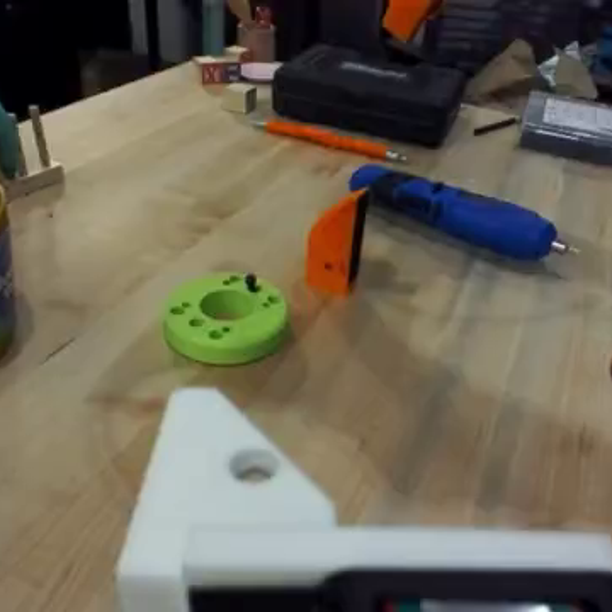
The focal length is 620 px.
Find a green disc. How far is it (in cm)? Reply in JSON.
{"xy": [226, 320], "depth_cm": 45.6}
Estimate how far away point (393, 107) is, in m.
0.761
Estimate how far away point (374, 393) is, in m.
0.409
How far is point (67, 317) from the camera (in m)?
0.441
